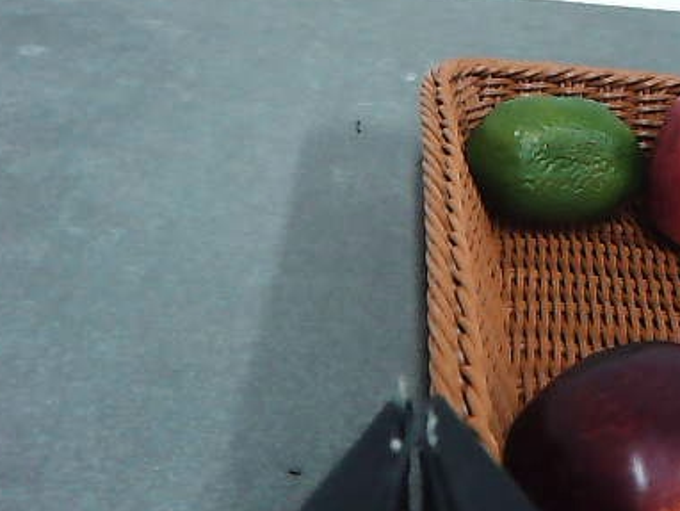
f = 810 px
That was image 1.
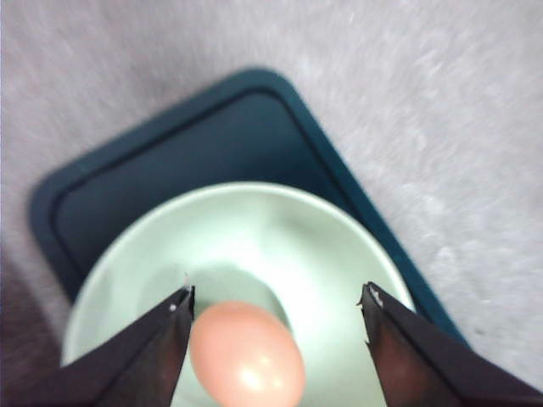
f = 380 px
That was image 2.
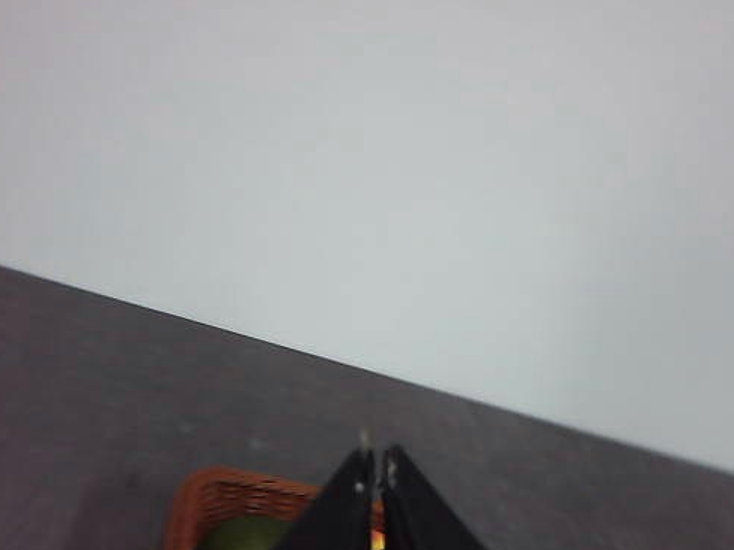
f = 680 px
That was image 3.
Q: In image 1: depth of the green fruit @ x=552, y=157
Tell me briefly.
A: Maybe 33.4 cm.
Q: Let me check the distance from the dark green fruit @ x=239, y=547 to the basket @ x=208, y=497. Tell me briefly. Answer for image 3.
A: Best guess: 5.4 cm.
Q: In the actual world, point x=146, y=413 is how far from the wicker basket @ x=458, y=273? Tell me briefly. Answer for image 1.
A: approx 11.8 cm
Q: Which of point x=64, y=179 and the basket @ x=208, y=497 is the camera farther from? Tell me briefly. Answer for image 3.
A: Point x=64, y=179 lies farther out.
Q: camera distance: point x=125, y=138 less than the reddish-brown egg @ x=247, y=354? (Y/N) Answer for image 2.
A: N
